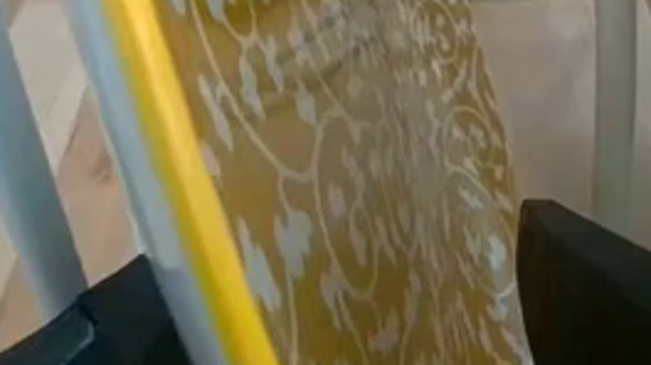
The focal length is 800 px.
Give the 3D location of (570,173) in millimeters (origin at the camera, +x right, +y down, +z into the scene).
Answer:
(71, -3, 233)

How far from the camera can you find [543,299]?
97mm

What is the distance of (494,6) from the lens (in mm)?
293

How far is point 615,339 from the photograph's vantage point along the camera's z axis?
0.262 feet

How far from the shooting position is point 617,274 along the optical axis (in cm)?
8.1

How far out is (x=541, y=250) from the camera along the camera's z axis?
9.7cm

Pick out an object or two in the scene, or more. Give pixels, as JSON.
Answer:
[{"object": "yellowish patterned plate", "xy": [284, 33]}]

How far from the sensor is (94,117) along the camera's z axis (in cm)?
27.4

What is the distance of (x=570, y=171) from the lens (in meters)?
0.234

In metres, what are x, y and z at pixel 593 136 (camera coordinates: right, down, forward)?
(0.081, -0.014, 0.241)

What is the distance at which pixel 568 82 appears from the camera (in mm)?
260
